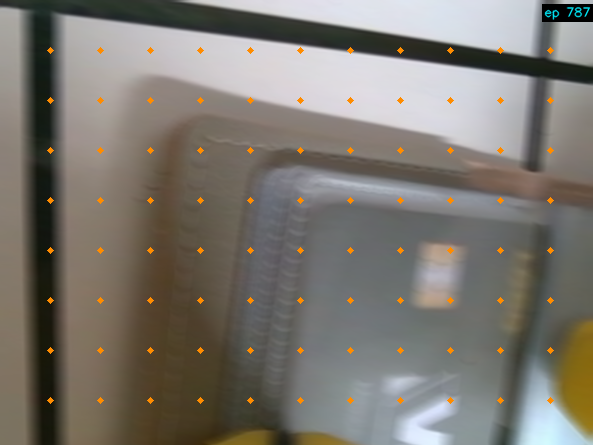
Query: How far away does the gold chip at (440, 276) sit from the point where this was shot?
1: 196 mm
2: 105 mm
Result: 2
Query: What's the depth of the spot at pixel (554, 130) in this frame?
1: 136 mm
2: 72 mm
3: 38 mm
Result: 1
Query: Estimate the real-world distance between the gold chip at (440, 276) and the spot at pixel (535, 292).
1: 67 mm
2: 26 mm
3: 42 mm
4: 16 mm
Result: 2
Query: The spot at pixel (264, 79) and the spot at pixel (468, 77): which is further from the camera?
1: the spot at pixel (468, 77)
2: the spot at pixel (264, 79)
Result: 1
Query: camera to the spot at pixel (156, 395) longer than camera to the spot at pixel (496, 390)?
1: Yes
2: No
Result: 2
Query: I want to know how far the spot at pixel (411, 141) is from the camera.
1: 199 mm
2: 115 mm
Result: 2
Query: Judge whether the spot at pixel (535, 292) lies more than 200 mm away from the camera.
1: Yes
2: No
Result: 2
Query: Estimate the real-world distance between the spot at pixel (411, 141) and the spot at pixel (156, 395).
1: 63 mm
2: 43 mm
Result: 1
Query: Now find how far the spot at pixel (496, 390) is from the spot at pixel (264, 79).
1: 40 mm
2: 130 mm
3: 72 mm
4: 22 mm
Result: 3
